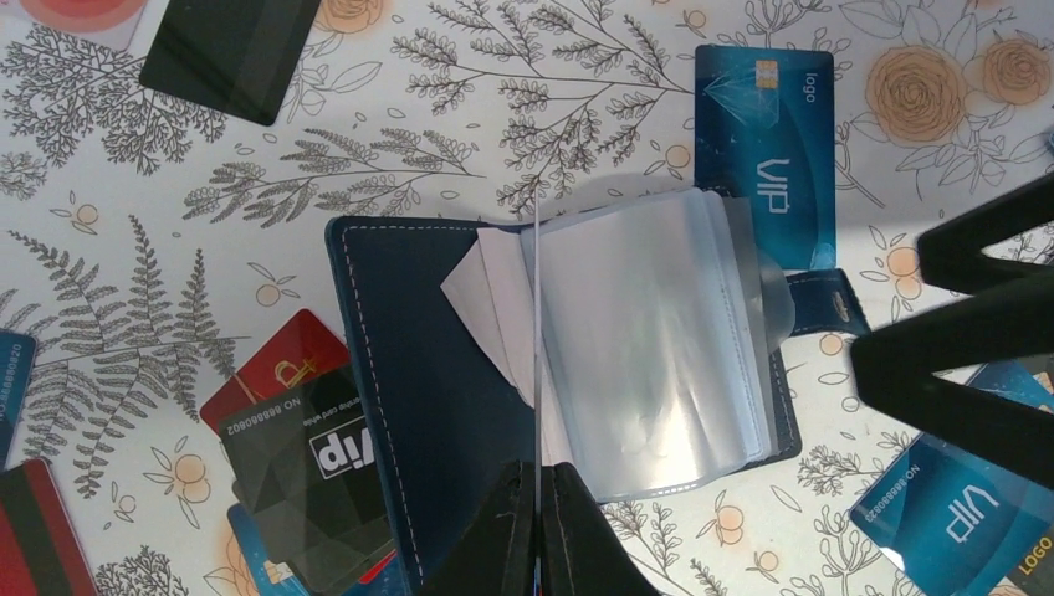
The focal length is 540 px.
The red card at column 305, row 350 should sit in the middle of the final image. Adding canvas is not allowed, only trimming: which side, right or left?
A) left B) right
B)
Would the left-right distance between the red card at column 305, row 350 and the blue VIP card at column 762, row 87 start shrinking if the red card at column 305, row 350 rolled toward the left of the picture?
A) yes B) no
B)
